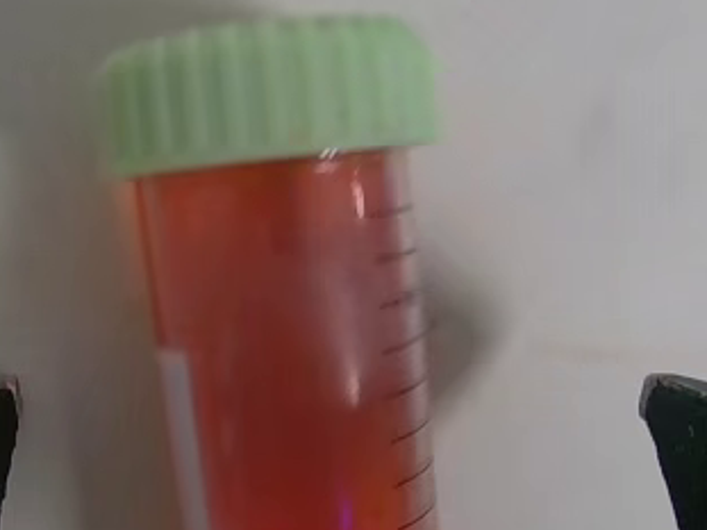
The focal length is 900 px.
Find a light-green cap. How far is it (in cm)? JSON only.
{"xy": [260, 89], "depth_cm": 8.9}
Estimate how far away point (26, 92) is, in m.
0.108
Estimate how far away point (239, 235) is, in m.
0.093
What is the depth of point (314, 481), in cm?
9.8
